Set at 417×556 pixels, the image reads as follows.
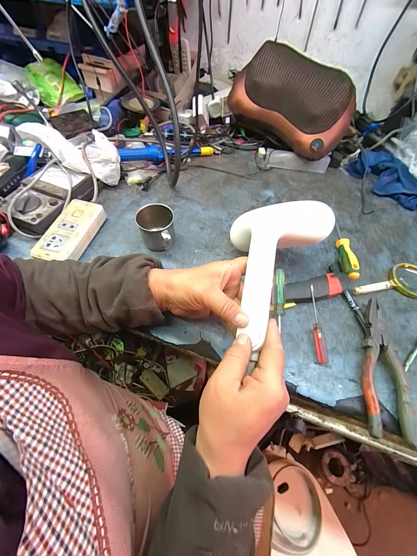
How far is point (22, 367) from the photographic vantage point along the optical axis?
0.202 m

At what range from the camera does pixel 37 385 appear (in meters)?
0.205

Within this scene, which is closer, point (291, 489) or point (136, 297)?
point (136, 297)

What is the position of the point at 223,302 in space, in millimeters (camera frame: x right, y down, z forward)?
(18, 30, 273)

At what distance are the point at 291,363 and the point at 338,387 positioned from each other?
0.225 feet

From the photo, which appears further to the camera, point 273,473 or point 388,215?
point 273,473

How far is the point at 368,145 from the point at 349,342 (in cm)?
61.4

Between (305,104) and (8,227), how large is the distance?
0.697 meters

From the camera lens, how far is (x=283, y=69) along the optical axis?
0.546 meters

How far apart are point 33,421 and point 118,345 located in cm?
100.7

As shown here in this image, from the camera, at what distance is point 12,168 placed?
0.501 m

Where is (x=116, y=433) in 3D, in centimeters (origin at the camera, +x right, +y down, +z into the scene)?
(-10.8, 18.2, 25.9)

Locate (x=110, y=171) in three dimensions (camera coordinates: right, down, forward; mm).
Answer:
(-223, -240, 517)

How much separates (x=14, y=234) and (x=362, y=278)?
0.684 m

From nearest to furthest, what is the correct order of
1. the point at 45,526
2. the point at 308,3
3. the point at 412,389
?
the point at 45,526 → the point at 412,389 → the point at 308,3

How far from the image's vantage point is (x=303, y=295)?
381mm

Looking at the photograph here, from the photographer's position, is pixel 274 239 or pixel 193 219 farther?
pixel 193 219

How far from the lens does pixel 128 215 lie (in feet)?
1.638

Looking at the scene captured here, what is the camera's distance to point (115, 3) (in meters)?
0.468

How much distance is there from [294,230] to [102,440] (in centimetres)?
35.0

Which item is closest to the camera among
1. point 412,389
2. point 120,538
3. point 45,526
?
point 45,526

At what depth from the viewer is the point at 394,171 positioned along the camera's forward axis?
22.79 inches

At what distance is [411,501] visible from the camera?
2.821 feet
